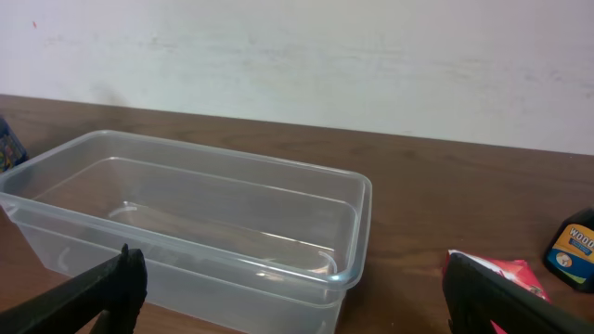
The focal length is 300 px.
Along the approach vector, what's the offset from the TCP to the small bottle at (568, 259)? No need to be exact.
Approximately 6 in.
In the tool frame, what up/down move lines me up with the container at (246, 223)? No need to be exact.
Down by 5 in.
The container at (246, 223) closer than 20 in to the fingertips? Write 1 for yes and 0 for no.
1
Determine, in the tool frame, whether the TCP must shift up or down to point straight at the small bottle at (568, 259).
Down.
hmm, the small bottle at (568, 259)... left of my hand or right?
Right.
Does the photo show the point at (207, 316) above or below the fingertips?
Below.
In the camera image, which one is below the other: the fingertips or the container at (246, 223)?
The fingertips.
